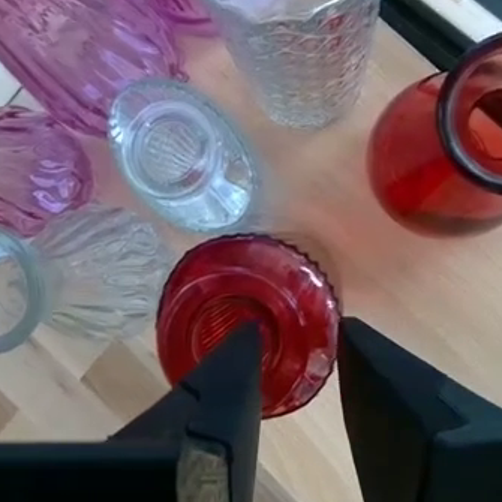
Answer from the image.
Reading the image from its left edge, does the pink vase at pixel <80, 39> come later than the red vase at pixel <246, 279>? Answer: no
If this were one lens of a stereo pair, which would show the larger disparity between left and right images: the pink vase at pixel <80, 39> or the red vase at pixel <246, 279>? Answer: the red vase
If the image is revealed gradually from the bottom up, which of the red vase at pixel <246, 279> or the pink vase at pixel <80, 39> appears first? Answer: the red vase
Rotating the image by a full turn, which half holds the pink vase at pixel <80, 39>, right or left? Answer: left
